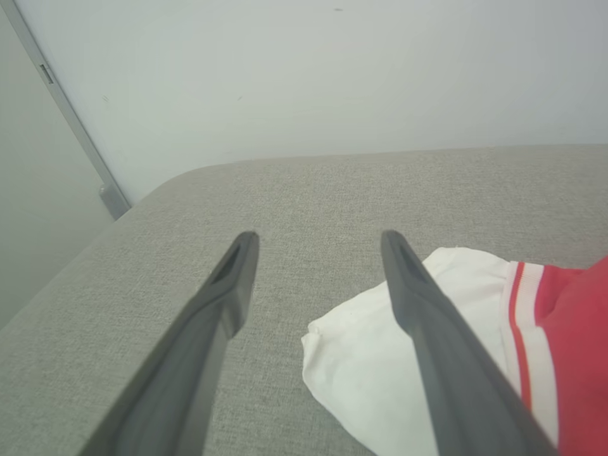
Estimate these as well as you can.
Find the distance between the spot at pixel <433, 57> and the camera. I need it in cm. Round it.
48 cm, roughly.
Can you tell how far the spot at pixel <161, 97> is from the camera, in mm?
646 mm, roughly.
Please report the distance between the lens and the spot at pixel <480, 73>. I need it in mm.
Its depth is about 471 mm.
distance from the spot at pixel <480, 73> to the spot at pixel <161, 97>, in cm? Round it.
I'd say 61 cm.
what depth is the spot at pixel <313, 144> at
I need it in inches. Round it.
Roughly 25 in.
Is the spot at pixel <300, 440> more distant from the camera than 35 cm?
no
